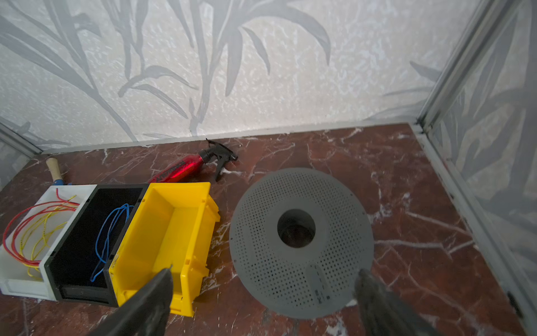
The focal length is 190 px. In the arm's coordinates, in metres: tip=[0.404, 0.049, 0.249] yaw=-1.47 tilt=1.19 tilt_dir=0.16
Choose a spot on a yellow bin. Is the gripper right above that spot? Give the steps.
Yellow bin: at (168, 233)
Going straight down, the gripper lands at: (283, 315)
Offset right in the picture ≈ -0.217 m
Offset up in the picture ≈ 0.132 m
Picture right, in the arm's axes = (cos(yaw), sin(yaw)) = (cos(-1.47), sin(-1.47)) = (0.101, -0.995)
Picture up, in the arm's axes = (-sin(yaw), cos(yaw)) = (0.995, 0.101)
Move = offset right × picture right + offset up × picture up = -0.217 × (0.101, -0.995) + 0.132 × (0.995, 0.101) = (0.109, 0.229) m
Target = tip + move = (0.404, 0.049) + (0.109, 0.229) = (0.513, 0.278) m
Length of the move = √(0.109² + 0.229²) = 0.254 m
Lined up (within 0.02 m)? 0.254 ≥ 0.02, so no
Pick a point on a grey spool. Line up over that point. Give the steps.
Grey spool: at (297, 205)
Going straight down, the gripper lands at: (283, 315)
Offset right in the picture ≈ 0.034 m
Offset up in the picture ≈ 0.130 m
Picture right, in the arm's axes = (cos(yaw), sin(yaw)) = (cos(-1.47), sin(-1.47)) = (0.101, -0.995)
Picture up, in the arm's axes = (-sin(yaw), cos(yaw)) = (0.995, 0.101)
Move = offset right × picture right + offset up × picture up = 0.034 × (0.101, -0.995) + 0.130 × (0.995, 0.101) = (0.133, -0.021) m
Target = tip + move = (0.404, 0.049) + (0.133, -0.021) = (0.537, 0.028) m
Length of the move = √(0.133² + (-0.021)²) = 0.135 m
Lined up to begin with (within 0.02 m)? 0.135 ≥ 0.02, so no
